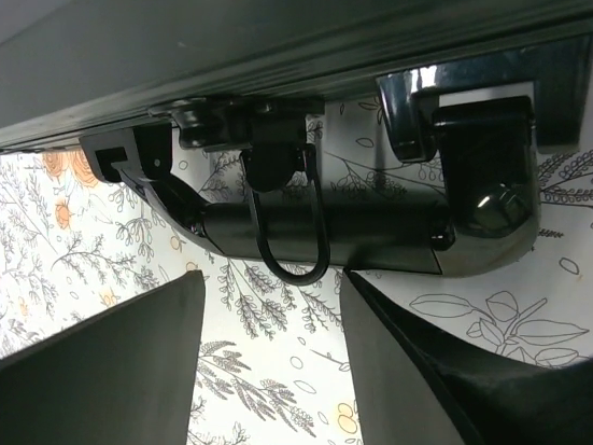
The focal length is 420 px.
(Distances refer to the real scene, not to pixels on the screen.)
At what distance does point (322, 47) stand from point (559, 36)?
0.039m

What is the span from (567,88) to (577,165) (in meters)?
0.052

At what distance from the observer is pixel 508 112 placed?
8.1 cm

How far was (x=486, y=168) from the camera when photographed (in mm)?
92

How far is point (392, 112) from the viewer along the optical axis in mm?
88

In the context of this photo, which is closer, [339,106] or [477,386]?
[477,386]

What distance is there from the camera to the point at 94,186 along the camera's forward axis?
0.249 metres

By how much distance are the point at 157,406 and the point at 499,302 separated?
10.3cm

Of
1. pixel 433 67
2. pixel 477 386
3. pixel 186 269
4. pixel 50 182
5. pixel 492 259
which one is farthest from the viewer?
pixel 50 182

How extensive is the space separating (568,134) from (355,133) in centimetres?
7.9

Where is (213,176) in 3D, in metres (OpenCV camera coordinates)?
(-0.038, -0.021, 0.190)

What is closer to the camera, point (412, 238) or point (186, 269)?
point (412, 238)

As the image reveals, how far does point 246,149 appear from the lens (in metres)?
0.122

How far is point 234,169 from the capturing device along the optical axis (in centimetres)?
18.3

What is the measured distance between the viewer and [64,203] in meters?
0.274

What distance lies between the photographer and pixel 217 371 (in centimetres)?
21.5

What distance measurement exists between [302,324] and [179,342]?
2.96 inches

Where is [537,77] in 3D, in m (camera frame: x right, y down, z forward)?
(0.040, -0.024, 0.073)

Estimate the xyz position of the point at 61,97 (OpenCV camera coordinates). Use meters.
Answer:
(-0.047, -0.025, 0.082)

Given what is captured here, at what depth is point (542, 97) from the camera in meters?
0.074

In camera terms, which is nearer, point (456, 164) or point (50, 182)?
point (456, 164)

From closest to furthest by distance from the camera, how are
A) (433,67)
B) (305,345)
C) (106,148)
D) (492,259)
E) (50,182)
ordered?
(433,67) < (492,259) < (106,148) < (305,345) < (50,182)

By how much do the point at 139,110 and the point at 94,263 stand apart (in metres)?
0.198
